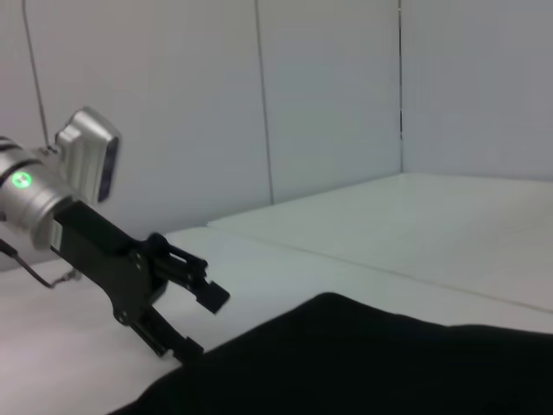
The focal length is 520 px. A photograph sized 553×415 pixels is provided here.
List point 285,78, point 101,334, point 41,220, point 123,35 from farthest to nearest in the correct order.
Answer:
1. point 285,78
2. point 123,35
3. point 101,334
4. point 41,220

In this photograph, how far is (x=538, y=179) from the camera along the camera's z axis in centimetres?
108.2

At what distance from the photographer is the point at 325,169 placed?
1.163 meters

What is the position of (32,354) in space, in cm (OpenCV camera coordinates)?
(-21.9, 12.9, 46.5)

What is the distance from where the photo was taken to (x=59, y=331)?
512 mm

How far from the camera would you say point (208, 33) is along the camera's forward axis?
94.9 centimetres

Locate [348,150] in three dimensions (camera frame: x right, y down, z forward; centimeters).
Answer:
(15.3, -13.4, 119.8)

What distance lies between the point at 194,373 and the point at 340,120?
864mm

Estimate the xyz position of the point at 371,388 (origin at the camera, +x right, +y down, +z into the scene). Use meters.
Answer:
(0.061, 0.122, 0.358)

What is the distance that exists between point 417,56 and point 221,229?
0.672 m

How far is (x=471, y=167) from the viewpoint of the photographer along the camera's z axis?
1.188 metres

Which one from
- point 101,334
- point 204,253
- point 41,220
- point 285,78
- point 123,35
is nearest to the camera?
point 41,220

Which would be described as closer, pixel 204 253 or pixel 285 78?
pixel 204 253

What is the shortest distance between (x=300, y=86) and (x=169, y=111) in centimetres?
30.0

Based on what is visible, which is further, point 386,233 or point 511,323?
point 386,233

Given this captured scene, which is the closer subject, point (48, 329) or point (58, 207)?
point (58, 207)

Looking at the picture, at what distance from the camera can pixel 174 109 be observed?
3.052 feet

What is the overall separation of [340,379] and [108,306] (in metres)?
0.301

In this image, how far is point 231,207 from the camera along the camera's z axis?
102.5 cm

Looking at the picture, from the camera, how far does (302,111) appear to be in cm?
110.4

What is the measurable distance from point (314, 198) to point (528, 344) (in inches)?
28.80

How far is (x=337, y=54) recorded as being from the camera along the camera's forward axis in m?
1.140

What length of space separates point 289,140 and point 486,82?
1.437ft
